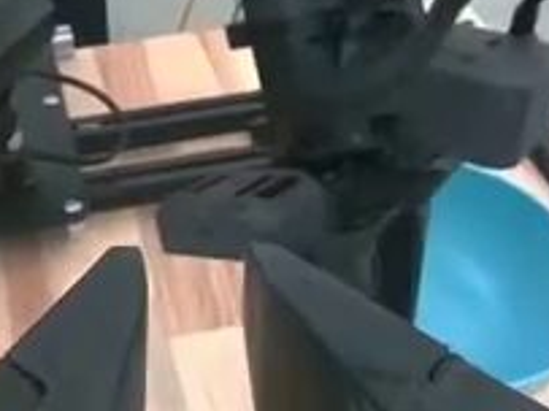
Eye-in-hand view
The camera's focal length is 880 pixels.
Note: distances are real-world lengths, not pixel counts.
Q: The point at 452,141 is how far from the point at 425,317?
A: 20.1 centimetres
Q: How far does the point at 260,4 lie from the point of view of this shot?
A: 33.8 centimetres
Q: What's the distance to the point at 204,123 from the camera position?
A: 60.7 centimetres
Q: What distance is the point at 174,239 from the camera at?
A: 32.1 centimetres
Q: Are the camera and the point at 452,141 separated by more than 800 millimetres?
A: no
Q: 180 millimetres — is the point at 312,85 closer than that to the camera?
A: no
